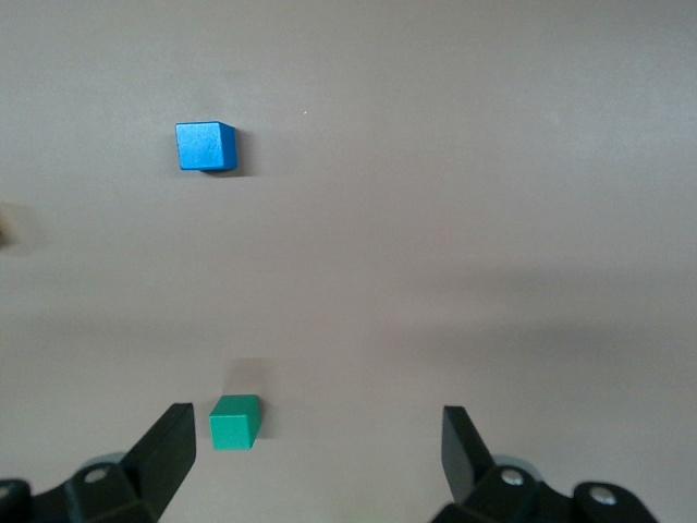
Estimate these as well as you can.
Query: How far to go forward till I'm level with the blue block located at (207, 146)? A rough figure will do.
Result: Close to 0.30 m.
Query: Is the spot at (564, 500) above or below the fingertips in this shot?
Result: The spot at (564, 500) appears below the fingertips in the shot.
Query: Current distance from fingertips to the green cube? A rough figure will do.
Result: 0.40 m away.
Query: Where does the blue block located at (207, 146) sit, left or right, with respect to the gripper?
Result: Going by the photo, left.
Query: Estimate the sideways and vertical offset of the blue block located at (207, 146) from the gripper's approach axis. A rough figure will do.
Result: Go 0.14 m to the left and 0.15 m up.
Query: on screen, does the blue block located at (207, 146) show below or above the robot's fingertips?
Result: In the shot, the blue block located at (207, 146) is above the robot's fingertips.
